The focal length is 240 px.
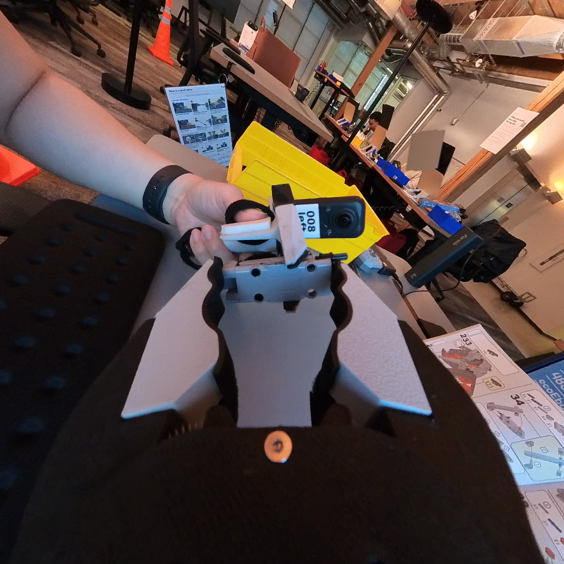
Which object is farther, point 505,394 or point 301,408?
point 505,394

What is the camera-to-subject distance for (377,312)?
93mm

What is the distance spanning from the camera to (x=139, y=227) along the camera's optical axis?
9.64 inches

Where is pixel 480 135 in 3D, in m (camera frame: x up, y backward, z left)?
(2.976, -4.810, -4.033)

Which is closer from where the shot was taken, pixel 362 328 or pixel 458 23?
pixel 362 328

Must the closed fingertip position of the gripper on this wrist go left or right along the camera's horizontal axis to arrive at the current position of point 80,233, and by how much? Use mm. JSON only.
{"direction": "left", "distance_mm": 172}

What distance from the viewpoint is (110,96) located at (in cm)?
198.1

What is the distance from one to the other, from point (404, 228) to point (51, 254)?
3468 millimetres

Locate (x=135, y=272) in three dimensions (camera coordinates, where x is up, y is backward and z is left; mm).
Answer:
(8, -210, 129)

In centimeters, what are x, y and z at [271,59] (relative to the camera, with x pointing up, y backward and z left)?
(195.8, -208.5, 9.4)

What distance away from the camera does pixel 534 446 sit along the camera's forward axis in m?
0.247

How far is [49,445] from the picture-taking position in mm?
120

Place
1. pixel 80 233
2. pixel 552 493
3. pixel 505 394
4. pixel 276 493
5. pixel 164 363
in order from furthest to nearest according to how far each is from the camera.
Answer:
pixel 505 394 → pixel 552 493 → pixel 80 233 → pixel 164 363 → pixel 276 493

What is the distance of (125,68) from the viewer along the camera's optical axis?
2.561m

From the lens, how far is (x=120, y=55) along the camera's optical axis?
2.759 metres

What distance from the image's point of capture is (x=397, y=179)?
2.564 meters

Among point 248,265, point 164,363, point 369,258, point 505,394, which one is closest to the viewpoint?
point 164,363

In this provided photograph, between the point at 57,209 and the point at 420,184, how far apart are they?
284.0 cm

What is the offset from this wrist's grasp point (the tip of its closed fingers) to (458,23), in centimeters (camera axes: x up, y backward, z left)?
(514.7, -456.3, -352.9)

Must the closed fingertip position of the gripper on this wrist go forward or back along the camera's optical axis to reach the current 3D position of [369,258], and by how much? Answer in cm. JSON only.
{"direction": "forward", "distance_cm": 35.0}

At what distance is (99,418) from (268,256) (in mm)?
118

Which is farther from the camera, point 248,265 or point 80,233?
point 80,233

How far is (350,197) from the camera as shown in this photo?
0.827 ft

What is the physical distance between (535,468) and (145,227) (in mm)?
475

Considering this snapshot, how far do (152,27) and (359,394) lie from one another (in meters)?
7.022

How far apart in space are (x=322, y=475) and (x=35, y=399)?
0.539ft

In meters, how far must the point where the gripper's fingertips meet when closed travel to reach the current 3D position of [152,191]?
0.190
